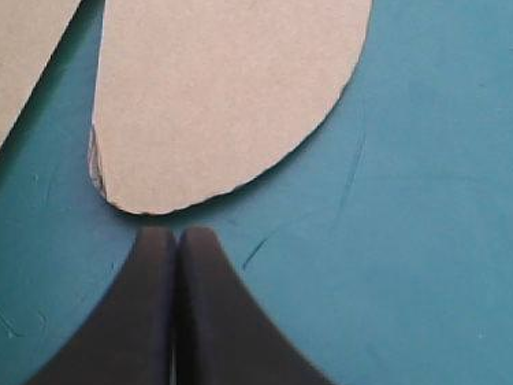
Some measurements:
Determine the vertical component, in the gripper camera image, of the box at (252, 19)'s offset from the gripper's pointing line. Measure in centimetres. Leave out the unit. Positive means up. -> 1.4
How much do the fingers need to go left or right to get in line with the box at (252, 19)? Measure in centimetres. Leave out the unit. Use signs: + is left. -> -2.8
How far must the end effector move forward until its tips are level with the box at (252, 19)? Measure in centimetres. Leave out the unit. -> 13.4
